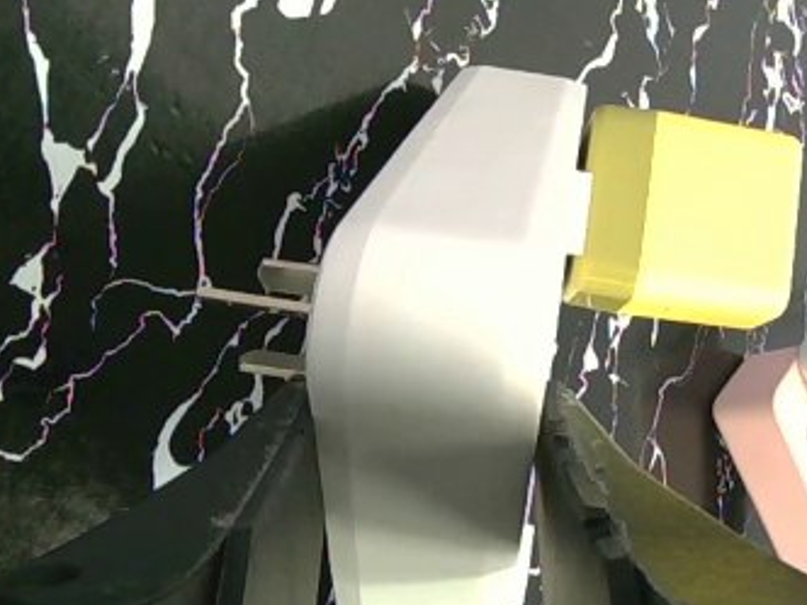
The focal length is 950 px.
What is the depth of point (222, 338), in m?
0.19
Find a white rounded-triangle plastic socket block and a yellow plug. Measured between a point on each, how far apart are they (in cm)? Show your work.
White rounded-triangle plastic socket block: pixel (443, 268), depth: about 12.1 cm
Yellow plug: pixel (691, 232), depth: about 19.3 cm
Gap in the image plane: about 5.1 cm
Depth gap = 19.3 - 12.1 = 7.2 cm
Straight-line distance = sqrt(gap in the image plane^2 + depth gap^2) = sqrt(5.1^2 + 7.2^2) = 8.8 cm
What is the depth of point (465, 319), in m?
0.12
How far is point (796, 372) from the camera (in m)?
0.34
